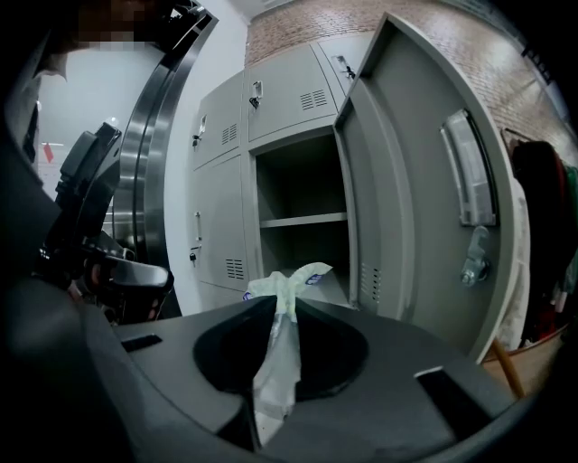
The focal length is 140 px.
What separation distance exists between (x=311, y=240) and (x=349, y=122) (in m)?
0.57

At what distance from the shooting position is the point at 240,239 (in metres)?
0.38

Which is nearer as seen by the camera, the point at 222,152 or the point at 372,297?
the point at 372,297

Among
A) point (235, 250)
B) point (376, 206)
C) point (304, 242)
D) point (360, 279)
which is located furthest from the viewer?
point (304, 242)

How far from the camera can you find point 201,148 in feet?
1.48

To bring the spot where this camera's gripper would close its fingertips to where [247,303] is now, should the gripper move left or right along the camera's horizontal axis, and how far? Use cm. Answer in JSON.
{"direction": "left", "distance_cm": 2.2}

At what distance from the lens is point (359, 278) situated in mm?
267

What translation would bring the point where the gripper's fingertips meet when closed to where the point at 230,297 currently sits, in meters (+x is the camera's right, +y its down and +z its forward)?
(-0.187, 0.174, 0.308)

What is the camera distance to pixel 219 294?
1.435 ft

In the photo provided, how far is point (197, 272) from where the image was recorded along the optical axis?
48.2 cm

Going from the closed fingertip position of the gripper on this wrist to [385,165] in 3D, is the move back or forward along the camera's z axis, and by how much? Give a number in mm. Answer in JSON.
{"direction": "forward", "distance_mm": 39}

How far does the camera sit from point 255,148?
35.6 cm

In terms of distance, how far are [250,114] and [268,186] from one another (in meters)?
0.26

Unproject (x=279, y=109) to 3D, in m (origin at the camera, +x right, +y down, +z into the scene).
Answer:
(-0.025, -0.346, 0.319)

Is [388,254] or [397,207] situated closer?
[397,207]

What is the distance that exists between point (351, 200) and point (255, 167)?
28.6 centimetres

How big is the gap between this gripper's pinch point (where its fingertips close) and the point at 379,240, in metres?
0.18

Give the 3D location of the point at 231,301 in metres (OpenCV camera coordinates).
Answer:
(-0.193, 0.245, 0.415)

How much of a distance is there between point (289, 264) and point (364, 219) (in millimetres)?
481

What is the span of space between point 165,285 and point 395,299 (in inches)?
11.69

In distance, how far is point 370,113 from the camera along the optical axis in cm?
14.2

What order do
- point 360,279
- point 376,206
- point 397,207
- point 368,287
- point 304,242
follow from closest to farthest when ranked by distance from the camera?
point 397,207
point 376,206
point 368,287
point 360,279
point 304,242

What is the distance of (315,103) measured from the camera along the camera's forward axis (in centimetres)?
28.0

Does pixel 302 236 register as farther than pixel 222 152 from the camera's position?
Yes

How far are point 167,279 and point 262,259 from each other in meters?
0.27

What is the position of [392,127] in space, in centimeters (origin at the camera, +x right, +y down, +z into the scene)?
(13.5, -13.2, 12.6)

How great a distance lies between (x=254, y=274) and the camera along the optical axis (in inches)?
14.67
